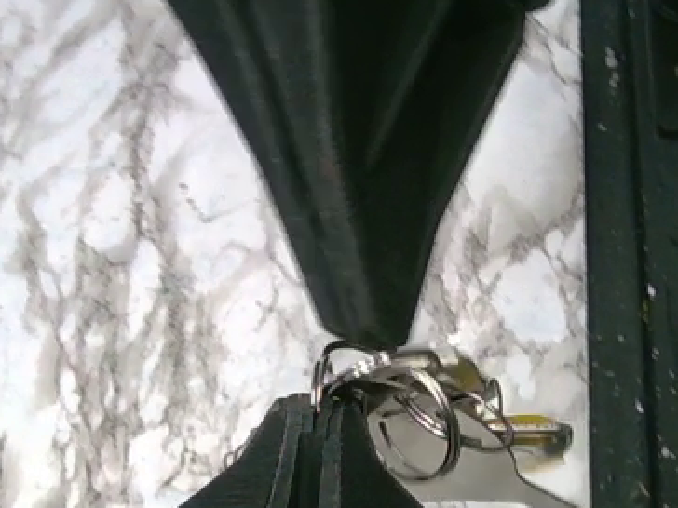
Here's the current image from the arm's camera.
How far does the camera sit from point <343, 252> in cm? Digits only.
14.8
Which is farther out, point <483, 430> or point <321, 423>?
point <483, 430>
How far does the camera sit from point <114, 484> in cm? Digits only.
44.0
